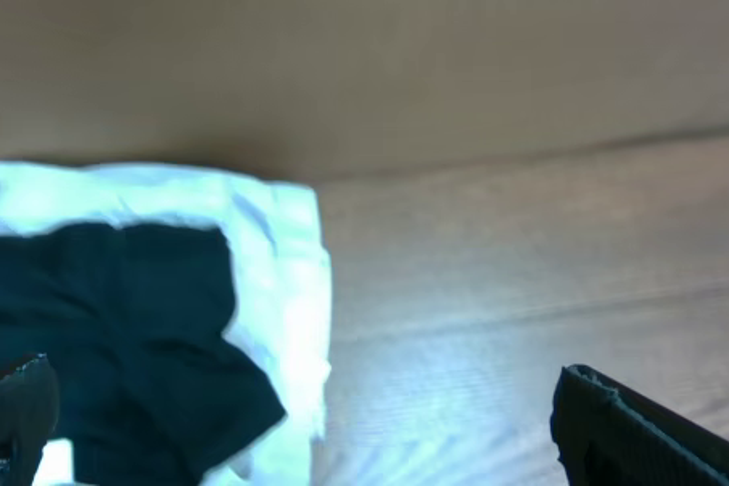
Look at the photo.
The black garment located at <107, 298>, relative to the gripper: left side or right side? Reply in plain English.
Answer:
Compared with the jaws, the black garment located at <107, 298> is off to the left.
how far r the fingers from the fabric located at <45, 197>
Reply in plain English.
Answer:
Right now, the fabric located at <45, 197> is 37.8 centimeters from the gripper tips.
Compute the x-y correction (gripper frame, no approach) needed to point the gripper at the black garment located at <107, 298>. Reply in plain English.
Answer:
The in-plane displacement from the gripper axis to the black garment located at <107, 298> amounts to 13.9 centimeters to the left and 15.0 centimeters down.
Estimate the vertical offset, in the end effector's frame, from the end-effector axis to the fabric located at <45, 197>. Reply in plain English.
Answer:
The TCP, moving up or down in gripper coordinates to center on the fabric located at <45, 197>, needs to go 10.8 centimeters down.
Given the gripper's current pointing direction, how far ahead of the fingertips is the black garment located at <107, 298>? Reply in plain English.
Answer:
The axial distance from the jaws to the black garment located at <107, 298> is 22.3 centimeters.
